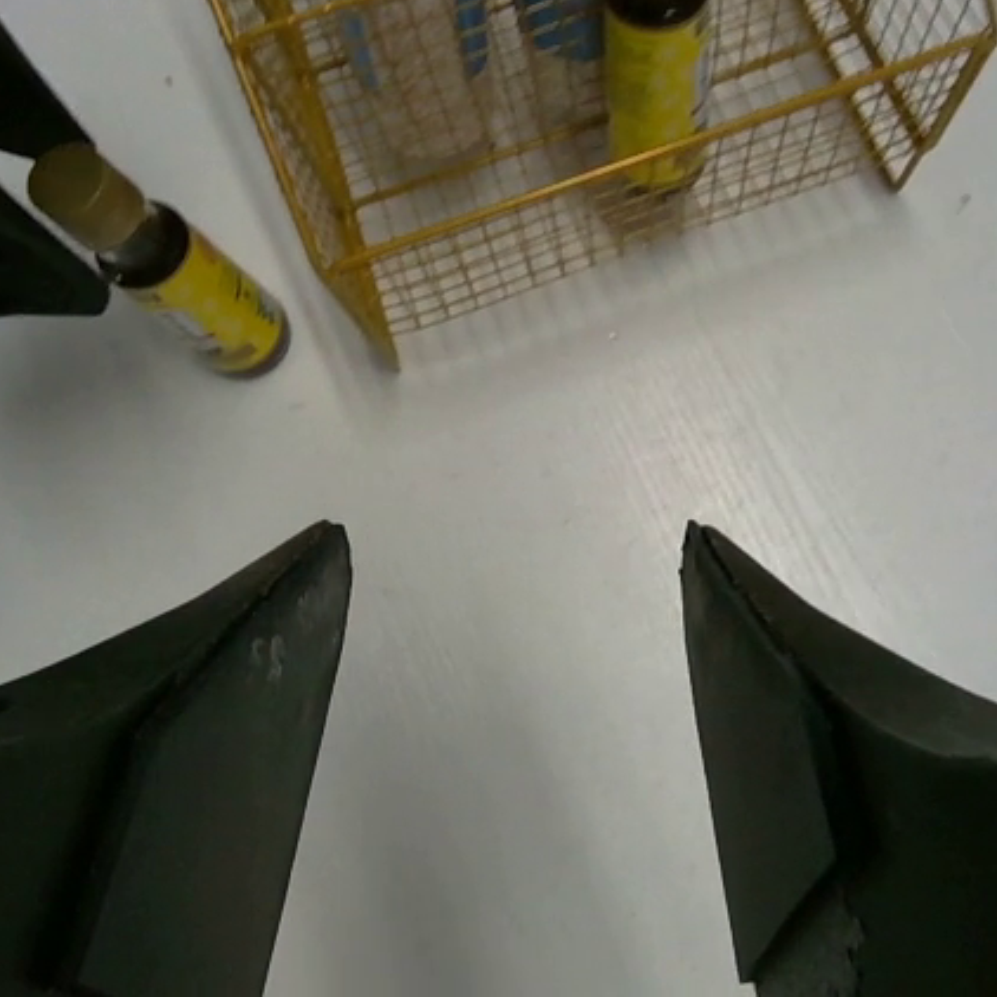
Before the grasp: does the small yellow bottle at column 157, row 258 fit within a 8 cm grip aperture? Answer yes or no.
Yes
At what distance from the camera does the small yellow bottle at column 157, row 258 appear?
13.4 in
